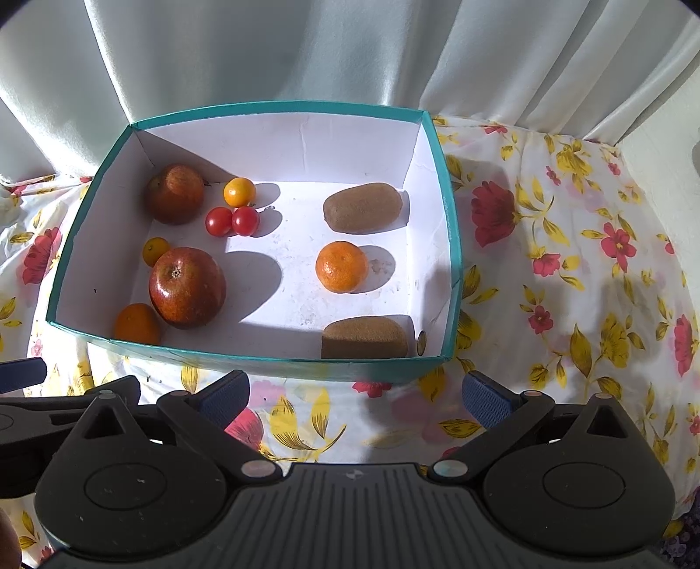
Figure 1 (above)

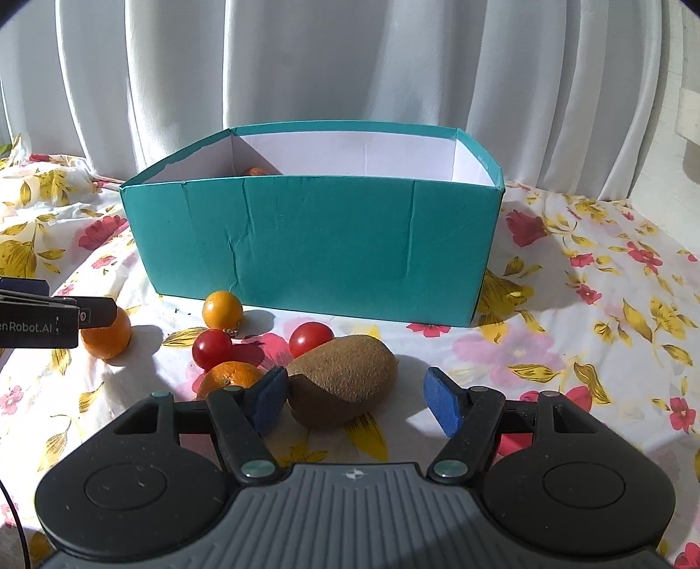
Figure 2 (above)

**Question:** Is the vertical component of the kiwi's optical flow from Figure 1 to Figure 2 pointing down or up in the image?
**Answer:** down

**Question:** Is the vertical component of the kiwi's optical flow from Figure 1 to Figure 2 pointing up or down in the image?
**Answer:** down

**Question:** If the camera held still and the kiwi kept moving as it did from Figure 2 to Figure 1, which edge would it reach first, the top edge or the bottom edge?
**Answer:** the top edge

